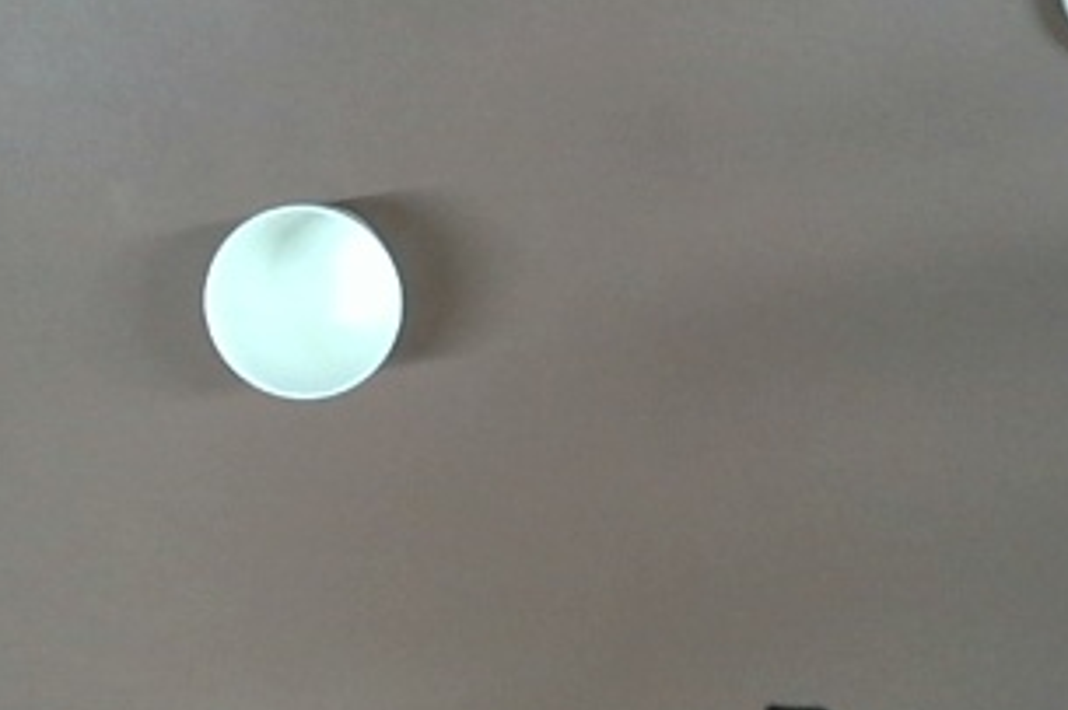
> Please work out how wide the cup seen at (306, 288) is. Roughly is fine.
Approx. 8 centimetres.
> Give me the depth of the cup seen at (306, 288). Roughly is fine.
Approx. 59 centimetres.
